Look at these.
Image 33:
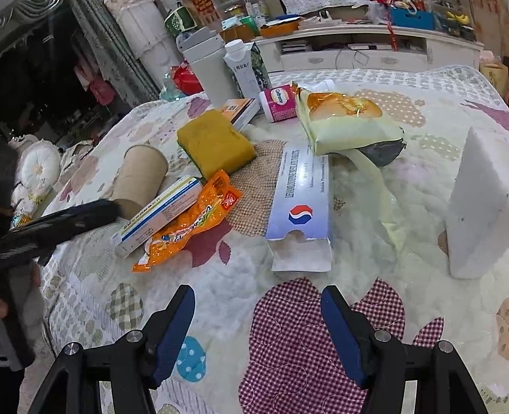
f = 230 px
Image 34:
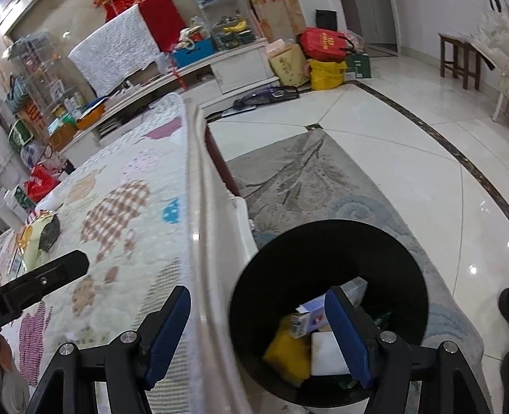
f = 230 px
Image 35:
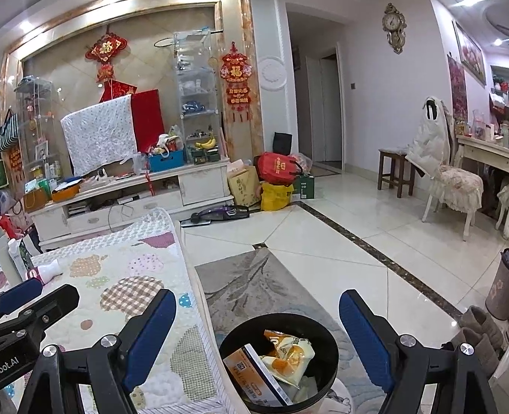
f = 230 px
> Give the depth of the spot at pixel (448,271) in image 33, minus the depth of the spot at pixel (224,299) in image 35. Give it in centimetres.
-90.9 cm
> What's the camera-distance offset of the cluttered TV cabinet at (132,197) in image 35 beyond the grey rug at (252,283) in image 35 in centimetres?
approx. 66.2 cm
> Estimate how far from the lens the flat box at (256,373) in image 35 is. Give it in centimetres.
approx. 31.0 cm
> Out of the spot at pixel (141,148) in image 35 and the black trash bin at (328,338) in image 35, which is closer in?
the black trash bin at (328,338) in image 35
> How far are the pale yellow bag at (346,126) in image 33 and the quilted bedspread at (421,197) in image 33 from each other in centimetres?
approx. 9.3 cm
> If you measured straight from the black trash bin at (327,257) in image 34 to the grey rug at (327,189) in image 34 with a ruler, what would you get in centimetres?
approx. 61.9 cm
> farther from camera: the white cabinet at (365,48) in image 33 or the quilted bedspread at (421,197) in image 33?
the white cabinet
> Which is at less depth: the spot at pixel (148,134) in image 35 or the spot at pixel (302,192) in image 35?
the spot at pixel (148,134) in image 35
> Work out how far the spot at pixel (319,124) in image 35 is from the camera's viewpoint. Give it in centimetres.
approx. 389.5 cm
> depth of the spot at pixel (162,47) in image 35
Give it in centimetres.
approx. 177.4 cm
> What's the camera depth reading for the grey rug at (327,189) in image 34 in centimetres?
approx. 86.4 cm
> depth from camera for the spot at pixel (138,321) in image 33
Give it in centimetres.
approx. 18.1 cm
